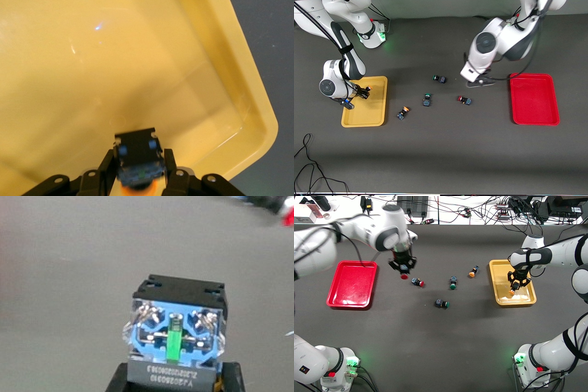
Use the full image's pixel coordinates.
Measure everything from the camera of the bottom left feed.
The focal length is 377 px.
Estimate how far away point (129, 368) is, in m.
0.141
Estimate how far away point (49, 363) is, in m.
0.425
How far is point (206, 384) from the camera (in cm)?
13.7
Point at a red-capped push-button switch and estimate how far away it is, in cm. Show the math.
Location: (177, 348)
Endpoints: (126, 378), (221, 385)
Size in pixels = sqrt((221 - 126)^2 + (385 - 378)^2) = 95 px
True size: about 3.6 cm
Distance from the camera = focal length * true size / size in pixels = 377 * 3.6 / 95 = 14.3 cm
